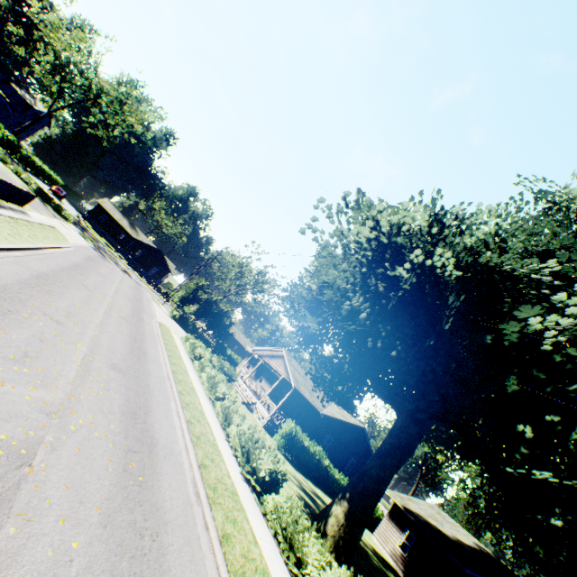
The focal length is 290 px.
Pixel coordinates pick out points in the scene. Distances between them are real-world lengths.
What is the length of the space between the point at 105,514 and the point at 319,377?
14211 mm

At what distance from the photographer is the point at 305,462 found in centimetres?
2362

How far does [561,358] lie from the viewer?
997 centimetres

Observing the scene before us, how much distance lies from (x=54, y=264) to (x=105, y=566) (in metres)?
15.5

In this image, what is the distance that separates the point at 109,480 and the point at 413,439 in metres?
13.6

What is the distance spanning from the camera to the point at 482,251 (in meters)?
13.5

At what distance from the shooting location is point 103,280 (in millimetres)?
22094

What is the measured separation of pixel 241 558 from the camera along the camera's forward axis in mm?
6949

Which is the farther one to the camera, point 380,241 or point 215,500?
point 380,241

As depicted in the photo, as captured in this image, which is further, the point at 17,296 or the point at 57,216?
the point at 57,216

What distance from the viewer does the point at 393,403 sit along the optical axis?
16656mm

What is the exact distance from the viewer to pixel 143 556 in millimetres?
4949

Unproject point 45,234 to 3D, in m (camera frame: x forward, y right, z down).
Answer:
(18.56, -15.63, -3.45)

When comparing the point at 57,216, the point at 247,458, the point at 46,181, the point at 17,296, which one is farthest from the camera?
the point at 46,181

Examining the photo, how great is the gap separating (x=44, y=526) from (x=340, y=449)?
3101 cm

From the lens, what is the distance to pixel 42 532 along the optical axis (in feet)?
13.0

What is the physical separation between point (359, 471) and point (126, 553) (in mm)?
12429

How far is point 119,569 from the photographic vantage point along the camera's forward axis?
441 centimetres

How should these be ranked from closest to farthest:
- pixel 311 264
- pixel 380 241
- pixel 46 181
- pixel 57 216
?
pixel 380 241 → pixel 311 264 → pixel 57 216 → pixel 46 181

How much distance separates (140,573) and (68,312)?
9.80m

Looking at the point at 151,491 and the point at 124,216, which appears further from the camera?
the point at 124,216

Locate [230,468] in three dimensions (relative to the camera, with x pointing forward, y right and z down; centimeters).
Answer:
(1120, -226, 698)

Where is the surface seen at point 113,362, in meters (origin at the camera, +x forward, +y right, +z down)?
(10.72, -6.51, 2.76)
